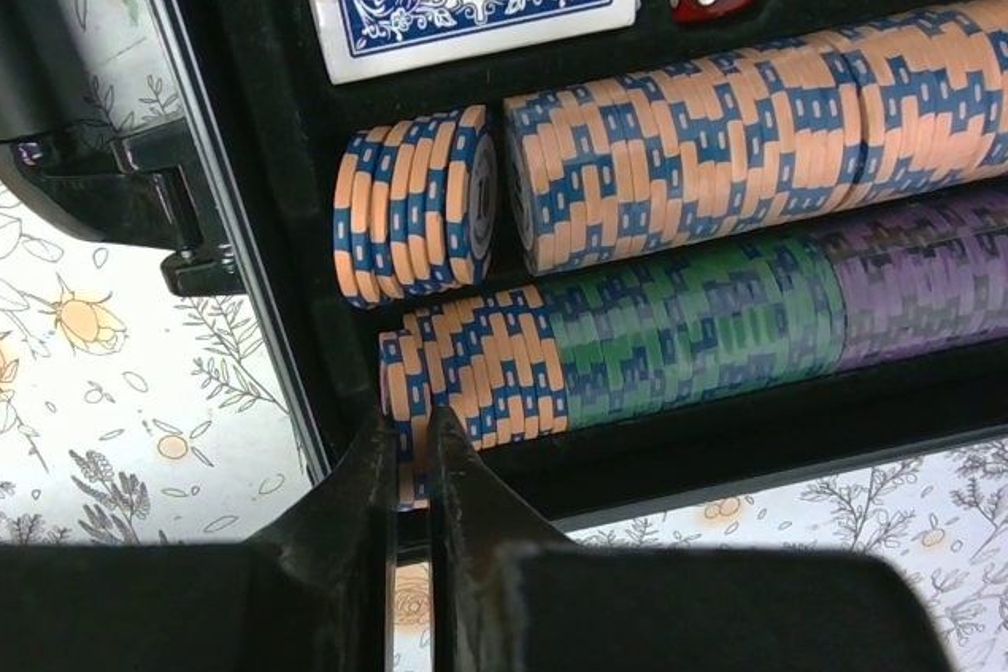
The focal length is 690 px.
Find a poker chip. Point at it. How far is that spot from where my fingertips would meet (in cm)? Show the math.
Where the fingertips would meet: pixel (413, 419), depth ≈ 14.9 cm
Poker chip: pixel (413, 200), depth ≈ 13.8 cm
Forward = object depth - fingertip depth = 13.8 - 14.9 = -1.1 cm
Right of the fingertips ≈ 0.0 cm
Down from the fingertips ≈ -4.5 cm
Total distance = sqrt(forward^2 + right^2 + down^2) = sqrt((-1.1)^2 + 0.0^2 + (-4.5)^2) = 4.6 cm
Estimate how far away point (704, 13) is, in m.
0.143
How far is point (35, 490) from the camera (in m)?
0.218
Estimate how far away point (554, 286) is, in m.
0.165
